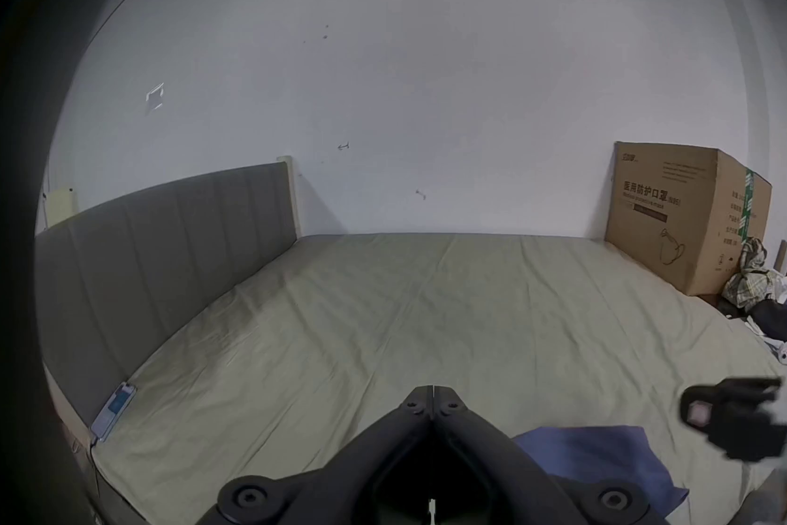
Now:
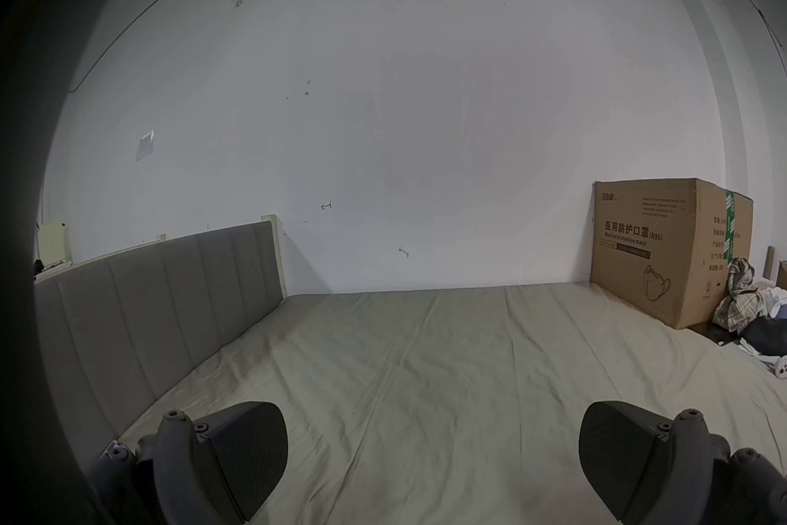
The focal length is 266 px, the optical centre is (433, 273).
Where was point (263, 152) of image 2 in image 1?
[280, 95]
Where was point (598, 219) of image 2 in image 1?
[617, 178]
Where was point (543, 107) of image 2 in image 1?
[569, 61]
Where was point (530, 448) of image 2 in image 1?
[545, 383]
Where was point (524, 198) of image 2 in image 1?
[545, 149]
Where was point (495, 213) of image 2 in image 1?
[515, 161]
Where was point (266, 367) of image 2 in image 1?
[280, 299]
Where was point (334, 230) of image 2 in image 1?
[351, 171]
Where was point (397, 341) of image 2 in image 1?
[413, 276]
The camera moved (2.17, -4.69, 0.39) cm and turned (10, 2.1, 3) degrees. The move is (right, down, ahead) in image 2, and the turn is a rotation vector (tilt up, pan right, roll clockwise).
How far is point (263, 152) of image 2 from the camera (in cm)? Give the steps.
Match in image 1: (280, 95)
Lens distortion: too large to triangulate
Estimated depth ~ 99.3 cm
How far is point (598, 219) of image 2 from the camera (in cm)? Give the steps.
Match in image 1: (617, 178)
Lens distortion: too large to triangulate
Estimated depth ~ 110.4 cm
